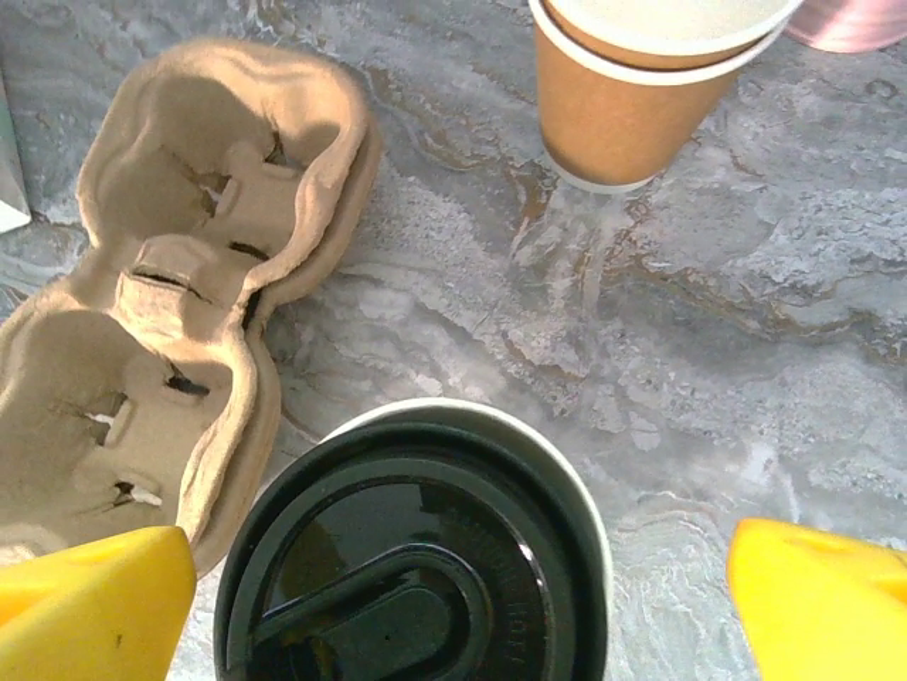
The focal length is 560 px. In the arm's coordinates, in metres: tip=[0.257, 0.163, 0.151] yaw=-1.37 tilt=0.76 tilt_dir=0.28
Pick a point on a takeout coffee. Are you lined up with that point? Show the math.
Takeout coffee: pixel (413, 569)
Going straight down, the gripper lands at: (470, 544)
Gap right in the picture ≈ -0.012 m
Gap up in the picture ≈ -0.005 m
Picture right, in the arm's axes = (cos(yaw), sin(yaw)) = (cos(-1.37), sin(-1.37)) = (0.199, -0.980)
Picture up, in the arm's axes = (-sin(yaw), cos(yaw)) = (0.980, 0.199)
Move = gap right × picture right + gap up × picture up = -0.012 × (0.199, -0.980) + (-0.005) × (0.980, 0.199) = (-0.007, 0.011) m
Goal = tip + move = (0.257, 0.163) + (-0.007, 0.011) = (0.250, 0.174) m
Length of the move = √((-0.007)² + 0.011²) = 0.013 m
Lined up (within 0.02 m)? 0.013 < 0.02, so yes
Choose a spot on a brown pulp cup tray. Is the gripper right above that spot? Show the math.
Brown pulp cup tray: pixel (214, 213)
Going straight down, the gripper lands at: (470, 544)
Gap right in the picture ≈ -0.121 m
Gap up in the picture ≈ 0.141 m
Picture right, in the arm's axes = (cos(yaw), sin(yaw)) = (cos(-1.37), sin(-1.37)) = (0.199, -0.980)
Picture up, in the arm's axes = (-sin(yaw), cos(yaw)) = (0.980, 0.199)
Move = gap right × picture right + gap up × picture up = -0.121 × (0.199, -0.980) + 0.141 × (0.980, 0.199) = (0.114, 0.147) m
Goal = tip + move = (0.257, 0.163) + (0.114, 0.147) = (0.371, 0.310) m
Length of the move = √(0.114² + 0.147²) = 0.186 m
Lined up (within 0.02 m)? 0.186 ≥ 0.02, so no
